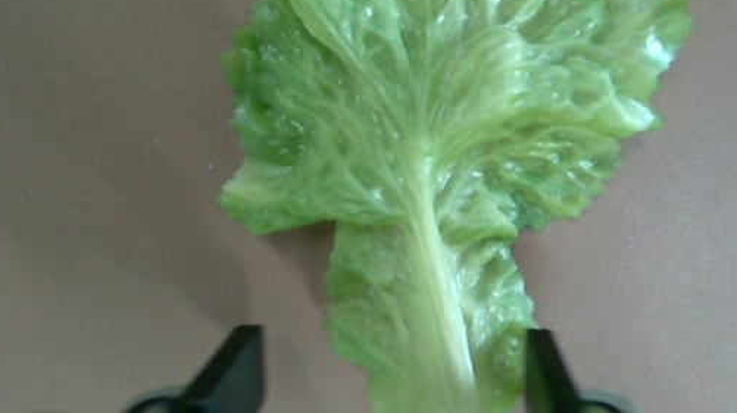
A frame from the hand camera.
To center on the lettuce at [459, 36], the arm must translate right.
